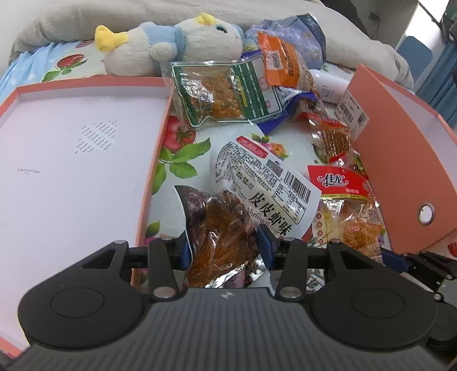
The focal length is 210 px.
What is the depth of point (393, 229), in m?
0.213
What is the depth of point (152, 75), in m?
0.263
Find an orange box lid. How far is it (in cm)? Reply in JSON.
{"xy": [71, 137], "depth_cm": 21.1}
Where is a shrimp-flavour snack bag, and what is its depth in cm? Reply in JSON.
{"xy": [257, 185], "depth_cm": 16.6}
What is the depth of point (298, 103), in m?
0.307
